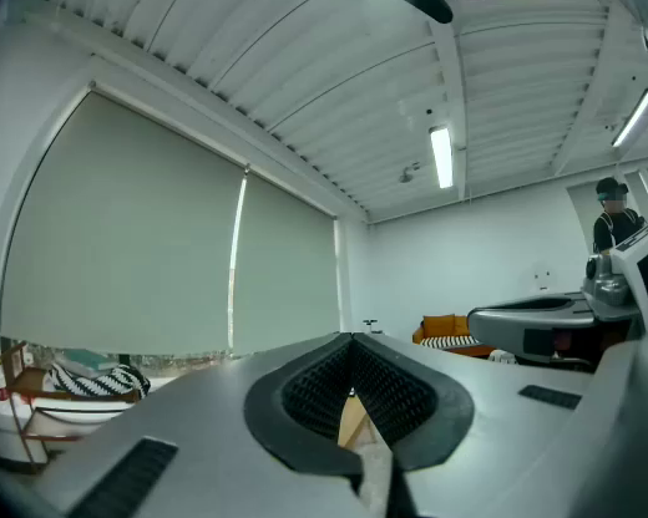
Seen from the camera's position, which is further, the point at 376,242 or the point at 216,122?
the point at 376,242

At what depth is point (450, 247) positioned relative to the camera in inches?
128.10

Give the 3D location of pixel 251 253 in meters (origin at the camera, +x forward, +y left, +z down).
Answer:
(2.007, 0.791, -0.054)

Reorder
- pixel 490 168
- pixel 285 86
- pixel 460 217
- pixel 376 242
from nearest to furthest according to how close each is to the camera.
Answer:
pixel 285 86 < pixel 490 168 < pixel 460 217 < pixel 376 242

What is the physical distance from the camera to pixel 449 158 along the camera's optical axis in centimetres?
175.5

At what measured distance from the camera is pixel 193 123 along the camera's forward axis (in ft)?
4.59

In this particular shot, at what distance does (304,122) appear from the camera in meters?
1.84

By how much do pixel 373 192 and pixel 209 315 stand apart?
3163 millimetres

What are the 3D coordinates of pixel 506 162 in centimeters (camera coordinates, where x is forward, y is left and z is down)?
(206.7, -310.3, -163.8)

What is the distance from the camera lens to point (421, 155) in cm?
225.2

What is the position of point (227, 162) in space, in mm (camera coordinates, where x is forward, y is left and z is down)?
(1856, 1104, -1047)

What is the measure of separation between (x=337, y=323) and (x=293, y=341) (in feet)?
3.26

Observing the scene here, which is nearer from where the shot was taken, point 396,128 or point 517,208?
point 396,128

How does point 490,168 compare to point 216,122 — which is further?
point 490,168

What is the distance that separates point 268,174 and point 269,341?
78.32 inches

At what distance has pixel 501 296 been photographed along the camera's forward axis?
251.5 centimetres

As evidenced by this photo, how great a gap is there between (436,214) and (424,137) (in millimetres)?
2057

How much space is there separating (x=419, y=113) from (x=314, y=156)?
146.7cm

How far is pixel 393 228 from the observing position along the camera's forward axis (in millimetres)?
4062

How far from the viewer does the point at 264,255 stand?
2.15 meters

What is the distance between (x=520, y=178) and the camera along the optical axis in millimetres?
2287

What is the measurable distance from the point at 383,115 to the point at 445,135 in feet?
2.41

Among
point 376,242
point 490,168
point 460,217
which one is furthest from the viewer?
point 376,242
